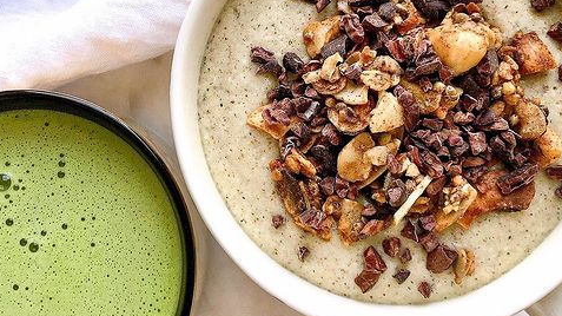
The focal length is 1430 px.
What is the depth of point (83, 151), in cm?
43.9
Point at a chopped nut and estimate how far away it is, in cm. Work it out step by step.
Location: (462, 40)
Edge pixels: (432, 45), (500, 34)
Span in the image = sqrt((500 - 432)^2 + (45 - 34)^2) = 69 px
Physical span ≈ 1.9 cm
Depth = focal length * physical span / span in the image = 1430 * 1.9 / 69 = 39.4 cm
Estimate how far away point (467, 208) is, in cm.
41.0
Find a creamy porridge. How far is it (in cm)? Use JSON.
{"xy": [449, 193], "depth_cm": 40.7}
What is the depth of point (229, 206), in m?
0.422
